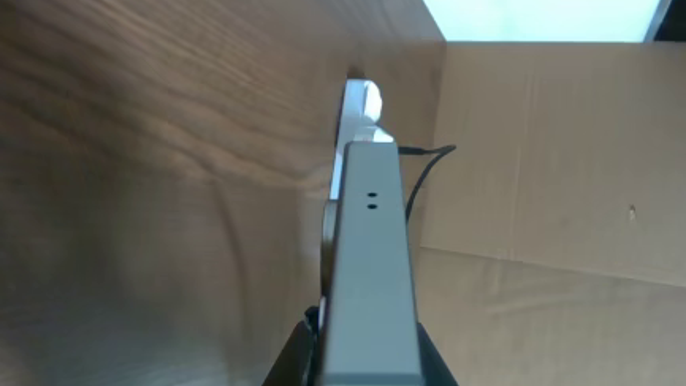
**Question:** The spot at [260, 51] closer than the spot at [317, 193]? Yes or no?
**Answer:** yes

**Question:** Identify the one closer to the camera: the spot at [525, 46] or the spot at [683, 146].
**Answer:** the spot at [683, 146]

**Question:** the spot at [623, 377] vs the spot at [10, 184], which is further away
**Answer:** the spot at [623, 377]

**Question:** Where along the depth axis is the spot at [38, 244], counting from the camera?
**Answer:** 0.28 m

**Question:** Distance of the spot at [317, 193] relative to the spot at [10, 184]?
**Answer:** 0.34 m

**Question:** Roughly how far is the spot at [623, 377] from the spot at [260, 51] in the actual scene?
**Answer:** 0.77 m

